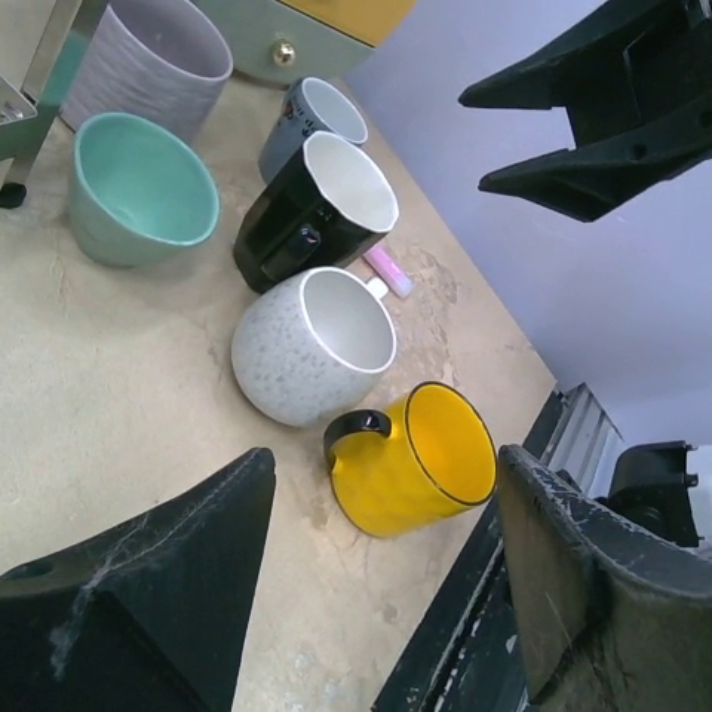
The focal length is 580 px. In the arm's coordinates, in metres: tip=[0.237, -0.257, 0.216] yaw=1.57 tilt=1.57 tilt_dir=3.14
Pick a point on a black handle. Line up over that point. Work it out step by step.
Black handle: pixel (358, 422)
Spot straight below the gripper: (94, 639)
Offset right in the image ≈ 0.085 m
Offset up in the image ≈ 0.124 m
Image right, in the arm's axes = (cos(yaw), sin(yaw)) = (cos(1.57), sin(1.57)) = (0.001, 1.000)
Image up, in the arm's axes = (-sin(yaw), cos(yaw)) = (-1.000, 0.001)
Move = offset right × image right + offset up × image up = 0.085 × (0.001, 1.000) + 0.124 × (-1.000, 0.001) = (-0.124, 0.085) m
New position = tip + move = (0.237, -0.257) + (-0.124, 0.085) = (0.113, -0.172) m
Length of the move = √((-0.124)² + 0.085²) = 0.150 m
Already lined up (within 0.02 m)? 0.150 ≥ 0.02, so no
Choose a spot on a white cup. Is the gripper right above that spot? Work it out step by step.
White cup: pixel (315, 341)
Spot straight below the gripper: (94, 639)
Offset right in the image ≈ 0.041 m
Offset up in the image ≈ 0.152 m
Image right, in the arm's axes = (cos(yaw), sin(yaw)) = (cos(1.57), sin(1.57)) = (0.001, 1.000)
Image up, in the arm's axes = (-sin(yaw), cos(yaw)) = (-1.000, 0.001)
Move = offset right × image right + offset up × image up = 0.041 × (0.001, 1.000) + 0.152 × (-1.000, 0.001) = (-0.152, 0.041) m
New position = tip + move = (0.237, -0.257) + (-0.152, 0.041) = (0.085, -0.216) m
Length of the move = √((-0.152)² + 0.041²) = 0.157 m
Lined up (within 0.02 m)? 0.157 ≥ 0.02, so no
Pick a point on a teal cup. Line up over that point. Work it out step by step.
Teal cup: pixel (144, 196)
Spot straight below the gripper: (94, 639)
Offset right in the image ≈ -0.070 m (measured in the arm's xy plane; from this camera angle, the point appears right of the landing spot)
Offset up in the image ≈ 0.256 m
Image right, in the arm's axes = (cos(yaw), sin(yaw)) = (cos(1.57), sin(1.57)) = (0.001, 1.000)
Image up, in the arm's axes = (-sin(yaw), cos(yaw)) = (-1.000, 0.001)
Move = offset right × image right + offset up × image up = -0.070 × (0.001, 1.000) + 0.256 × (-1.000, 0.001) = (-0.256, -0.070) m
New position = tip + move = (0.237, -0.257) + (-0.256, -0.070) = (-0.019, -0.327) m
Length of the move = √((-0.256)² + (-0.070)²) = 0.265 m
Already lined up (within 0.02 m)? 0.265 ≥ 0.02, so no
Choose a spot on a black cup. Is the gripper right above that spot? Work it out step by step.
Black cup: pixel (328, 206)
Spot straight below the gripper: (94, 639)
Offset right in the image ≈ 0.019 m
Offset up in the image ≈ 0.235 m
Image right, in the arm's axes = (cos(yaw), sin(yaw)) = (cos(1.57), sin(1.57)) = (0.001, 1.000)
Image up, in the arm's axes = (-sin(yaw), cos(yaw)) = (-1.000, 0.001)
Move = offset right × image right + offset up × image up = 0.019 × (0.001, 1.000) + 0.235 × (-1.000, 0.001) = (-0.235, 0.019) m
New position = tip + move = (0.237, -0.257) + (-0.235, 0.019) = (0.002, -0.238) m
Length of the move = √((-0.235)² + 0.019²) = 0.236 m
Lined up (within 0.02 m)? 0.236 ≥ 0.02, so no
